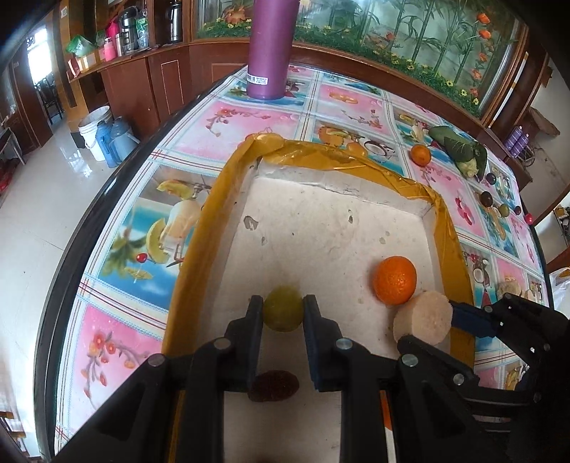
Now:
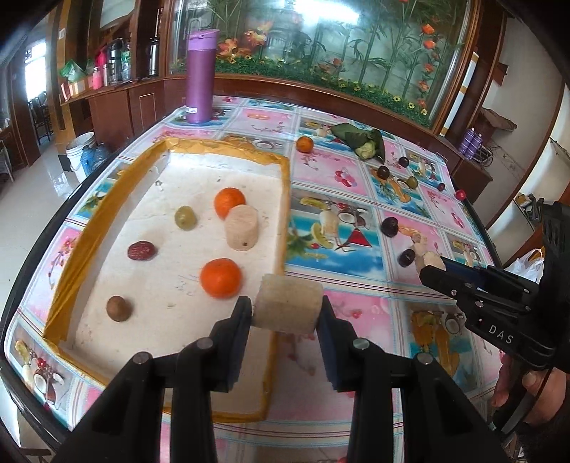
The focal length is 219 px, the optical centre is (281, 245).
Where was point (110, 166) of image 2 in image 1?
[142, 174]
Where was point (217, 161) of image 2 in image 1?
[343, 183]
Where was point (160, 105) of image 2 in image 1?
[186, 72]
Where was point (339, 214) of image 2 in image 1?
[473, 271]
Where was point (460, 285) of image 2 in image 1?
moved
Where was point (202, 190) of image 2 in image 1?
[334, 240]
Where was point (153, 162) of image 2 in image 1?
[241, 183]
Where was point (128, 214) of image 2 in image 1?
[212, 298]
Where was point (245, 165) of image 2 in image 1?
[384, 194]
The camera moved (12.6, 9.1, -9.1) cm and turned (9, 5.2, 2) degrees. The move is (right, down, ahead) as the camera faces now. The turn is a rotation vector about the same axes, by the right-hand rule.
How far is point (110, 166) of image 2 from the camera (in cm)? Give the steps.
Same point in image 1: (142, 174)
Lens distortion: too large to triangulate
Depth ≈ 26.1 cm
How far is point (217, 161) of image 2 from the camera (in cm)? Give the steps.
Same point in image 1: (343, 183)
Lens distortion: too large to triangulate
Depth ≈ 28.1 cm
